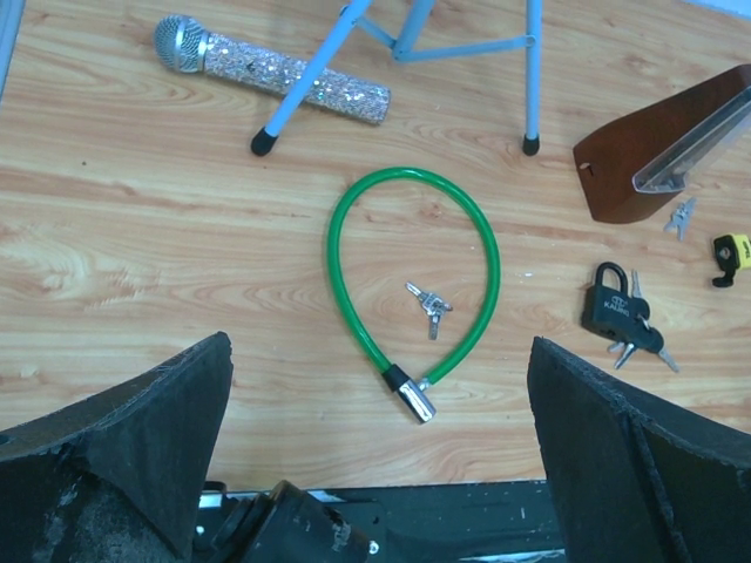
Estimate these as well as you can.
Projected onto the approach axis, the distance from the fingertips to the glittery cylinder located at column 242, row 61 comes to 39.2 centimetres.
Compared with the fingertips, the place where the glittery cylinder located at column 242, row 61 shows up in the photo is higher.
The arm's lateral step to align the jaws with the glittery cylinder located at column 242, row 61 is 13.7 centimetres to the left.
